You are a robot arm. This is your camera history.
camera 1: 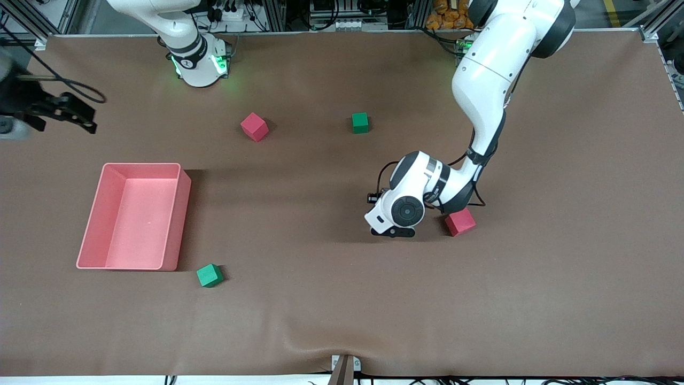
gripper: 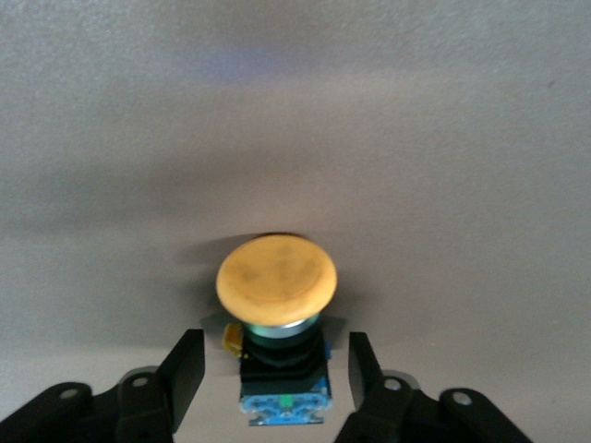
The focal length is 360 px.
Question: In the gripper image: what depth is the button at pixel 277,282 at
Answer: 110 mm, roughly.

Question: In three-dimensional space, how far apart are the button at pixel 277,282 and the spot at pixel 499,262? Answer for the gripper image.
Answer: 88 mm

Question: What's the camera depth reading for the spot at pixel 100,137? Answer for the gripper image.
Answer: Estimated at 107 mm.

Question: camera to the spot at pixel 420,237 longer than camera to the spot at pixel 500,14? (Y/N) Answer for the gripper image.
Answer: Y

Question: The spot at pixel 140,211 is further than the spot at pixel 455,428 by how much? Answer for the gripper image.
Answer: Around 24 mm deeper.

